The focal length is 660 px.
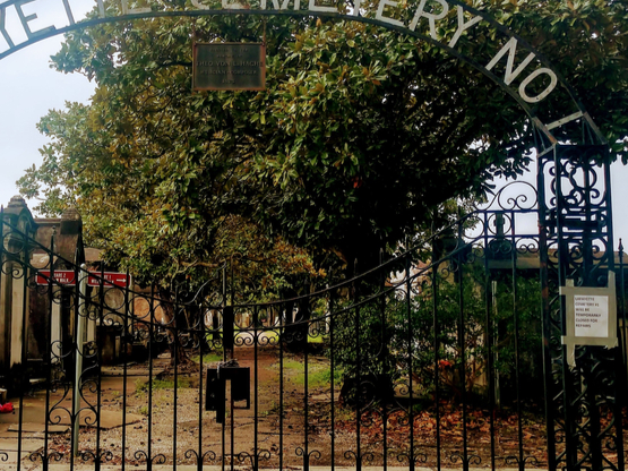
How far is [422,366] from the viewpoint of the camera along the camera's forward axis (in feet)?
36.1

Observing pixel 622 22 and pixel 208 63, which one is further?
pixel 622 22

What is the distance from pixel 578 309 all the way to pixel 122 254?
69.8 feet

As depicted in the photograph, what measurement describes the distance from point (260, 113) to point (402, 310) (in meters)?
4.00

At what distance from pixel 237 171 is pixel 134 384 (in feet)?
26.4

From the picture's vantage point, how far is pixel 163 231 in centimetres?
1434

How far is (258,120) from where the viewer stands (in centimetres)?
1062

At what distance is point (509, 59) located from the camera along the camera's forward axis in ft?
17.0

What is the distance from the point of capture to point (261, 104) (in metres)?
10.6

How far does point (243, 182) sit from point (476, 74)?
5009 millimetres

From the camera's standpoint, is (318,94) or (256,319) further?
(318,94)

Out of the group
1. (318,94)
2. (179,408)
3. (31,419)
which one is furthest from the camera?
(179,408)

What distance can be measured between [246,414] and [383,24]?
9.72 m

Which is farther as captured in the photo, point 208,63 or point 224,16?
point 224,16

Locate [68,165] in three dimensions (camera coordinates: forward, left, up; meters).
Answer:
(17.76, 6.81, 1.94)

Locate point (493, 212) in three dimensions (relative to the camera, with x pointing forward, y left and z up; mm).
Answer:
(5276, -1369, 176)

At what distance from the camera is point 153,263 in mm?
21775

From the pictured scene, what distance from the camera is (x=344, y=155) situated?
31.5 ft

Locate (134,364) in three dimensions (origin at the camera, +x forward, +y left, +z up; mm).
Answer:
(24071, 6728, -4806)

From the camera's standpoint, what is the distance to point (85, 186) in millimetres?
16014

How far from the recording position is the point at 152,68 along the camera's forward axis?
10.9 metres

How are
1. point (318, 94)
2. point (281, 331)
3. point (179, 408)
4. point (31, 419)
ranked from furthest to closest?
point (179, 408) → point (31, 419) → point (318, 94) → point (281, 331)

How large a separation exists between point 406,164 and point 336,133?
2.38 m
